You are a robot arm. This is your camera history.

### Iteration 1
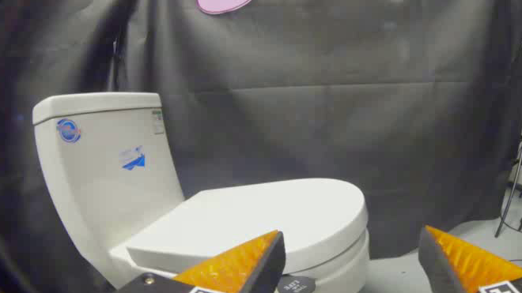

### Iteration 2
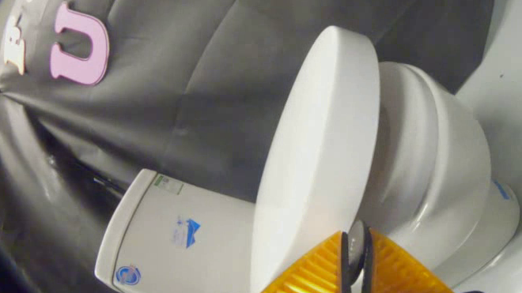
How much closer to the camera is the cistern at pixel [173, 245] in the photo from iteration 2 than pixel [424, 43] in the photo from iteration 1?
20.1 centimetres
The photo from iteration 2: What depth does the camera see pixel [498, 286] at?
24.1 centimetres
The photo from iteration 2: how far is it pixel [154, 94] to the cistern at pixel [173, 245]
53.3 centimetres
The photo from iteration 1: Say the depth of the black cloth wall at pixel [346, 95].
76.1 centimetres
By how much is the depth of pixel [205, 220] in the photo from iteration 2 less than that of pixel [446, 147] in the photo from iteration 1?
16.8 centimetres
